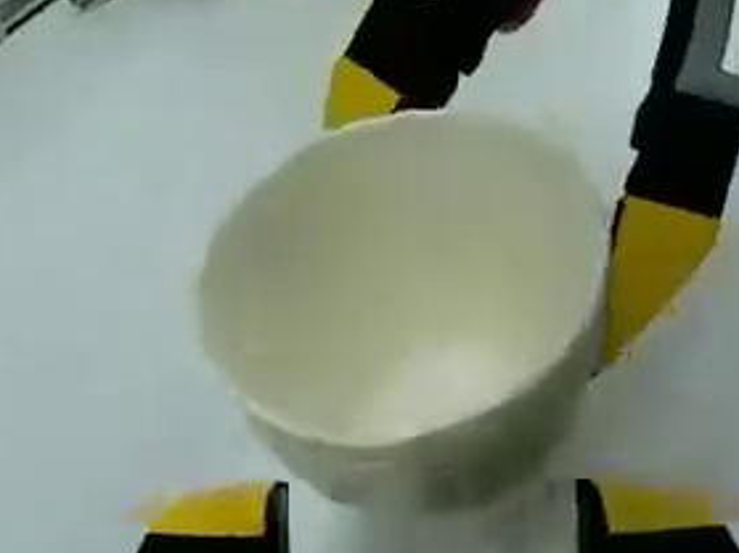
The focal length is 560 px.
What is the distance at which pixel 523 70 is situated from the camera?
0.335 metres

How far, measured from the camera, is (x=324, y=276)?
119 mm

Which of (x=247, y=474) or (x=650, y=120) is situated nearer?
(x=650, y=120)

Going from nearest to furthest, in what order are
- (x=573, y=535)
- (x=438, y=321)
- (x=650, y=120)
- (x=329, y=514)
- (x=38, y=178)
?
(x=650, y=120) → (x=438, y=321) → (x=573, y=535) → (x=329, y=514) → (x=38, y=178)

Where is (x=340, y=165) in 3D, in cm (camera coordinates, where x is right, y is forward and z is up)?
(-0.6, 11.6, 2.3)

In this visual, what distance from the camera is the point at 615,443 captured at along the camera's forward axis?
178 millimetres

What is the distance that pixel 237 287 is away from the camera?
108mm

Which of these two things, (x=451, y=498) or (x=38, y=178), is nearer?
(x=451, y=498)

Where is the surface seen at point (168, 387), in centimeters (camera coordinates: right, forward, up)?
(-9.2, 24.1, -5.1)

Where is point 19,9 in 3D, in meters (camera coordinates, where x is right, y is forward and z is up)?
(-1.755, 2.116, 1.231)

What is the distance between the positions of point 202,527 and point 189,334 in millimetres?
179

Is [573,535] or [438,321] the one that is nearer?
[438,321]

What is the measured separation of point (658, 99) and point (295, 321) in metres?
0.087

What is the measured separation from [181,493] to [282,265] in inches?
5.57

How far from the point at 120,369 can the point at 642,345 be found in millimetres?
235

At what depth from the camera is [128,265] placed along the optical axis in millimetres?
301

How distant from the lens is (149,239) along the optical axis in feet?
1.022

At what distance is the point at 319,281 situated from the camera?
118mm

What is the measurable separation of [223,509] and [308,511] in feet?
0.347

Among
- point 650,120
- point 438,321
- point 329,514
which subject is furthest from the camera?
point 329,514

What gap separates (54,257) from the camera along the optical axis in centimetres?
32.6

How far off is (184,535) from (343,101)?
106 millimetres

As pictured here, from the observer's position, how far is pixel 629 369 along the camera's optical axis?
0.638 ft
